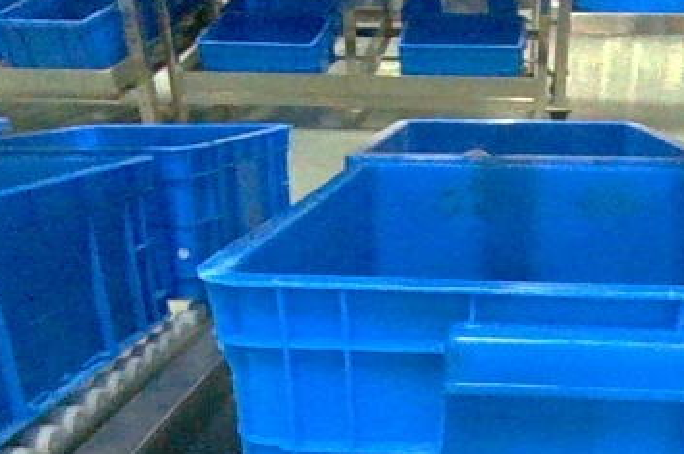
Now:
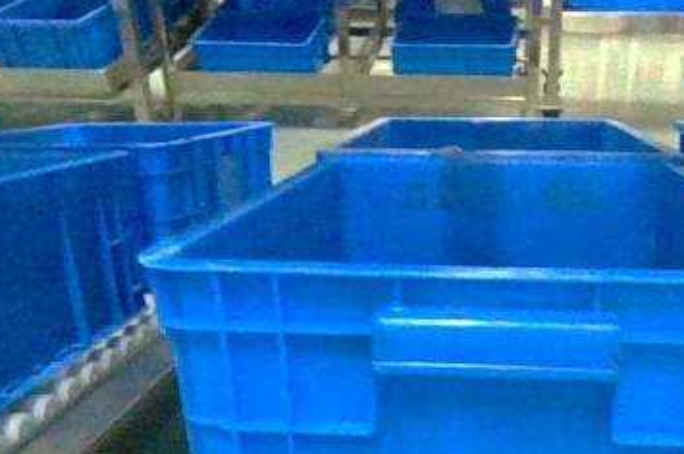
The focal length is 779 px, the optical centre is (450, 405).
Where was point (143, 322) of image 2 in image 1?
[166, 329]
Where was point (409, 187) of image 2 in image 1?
[440, 192]
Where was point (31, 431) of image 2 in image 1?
[62, 444]
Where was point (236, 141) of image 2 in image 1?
[256, 144]
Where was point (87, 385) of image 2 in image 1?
[115, 395]
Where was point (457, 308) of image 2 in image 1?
[534, 326]
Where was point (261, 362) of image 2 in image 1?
[325, 381]
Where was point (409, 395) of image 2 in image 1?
[479, 415]
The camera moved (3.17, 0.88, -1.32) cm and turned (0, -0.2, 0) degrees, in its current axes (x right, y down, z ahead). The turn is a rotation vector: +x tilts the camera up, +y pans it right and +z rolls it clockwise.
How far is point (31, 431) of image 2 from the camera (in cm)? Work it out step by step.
Same point in image 1: (62, 444)
Lens distortion: small
With the camera's turn undone = (62, 444) rotated by (0, 0.2, 0) degrees = (65, 444)
Disparity in x = 65 − 31 = 34 px
Pixels from centre = 65 − 450 = -385 px
Depth = (focal length × move right − pixels from centre × move ahead) ÷ disparity = (779 × 3.17 − (-385) × (-1.32)) ÷ 34 = (2469.43 − 508.2) ÷ 34 = 1961.23 ÷ 34 = 57.7 cm
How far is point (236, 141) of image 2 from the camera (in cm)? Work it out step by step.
Same point in image 1: (256, 144)
Lens distortion: small
With the camera's turn undone = (256, 144) rotated by (0, 0.2, 0) degrees = (259, 144)
Disparity in x = 259 − 236 = 23 px
Pixels from centre = 259 − 450 = -191 px
Depth = (focal length × move right − pixels from centre × move ahead) ÷ disparity = (779 × 3.17 − (-191) × (-1.32)) ÷ 23 = (2469.43 − 252.12) ÷ 23 = 2217.31 ÷ 23 = 96.4 cm
